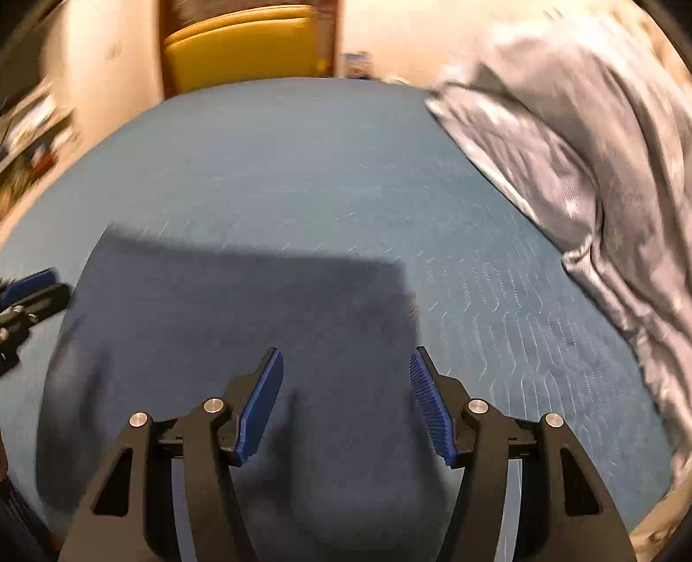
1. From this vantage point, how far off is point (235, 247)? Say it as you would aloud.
Eleven inches.
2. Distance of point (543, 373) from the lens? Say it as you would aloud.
Eight inches.
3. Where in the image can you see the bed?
(302, 150)
